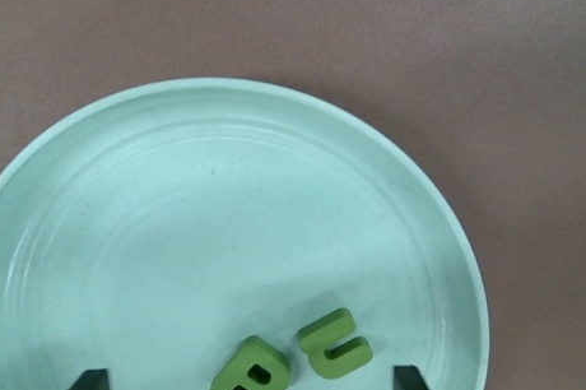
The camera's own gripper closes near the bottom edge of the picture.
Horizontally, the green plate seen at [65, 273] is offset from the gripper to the left.
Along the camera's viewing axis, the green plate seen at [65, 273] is 19.9 centimeters out.
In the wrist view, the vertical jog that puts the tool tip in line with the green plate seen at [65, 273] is 2.5 centimeters up.
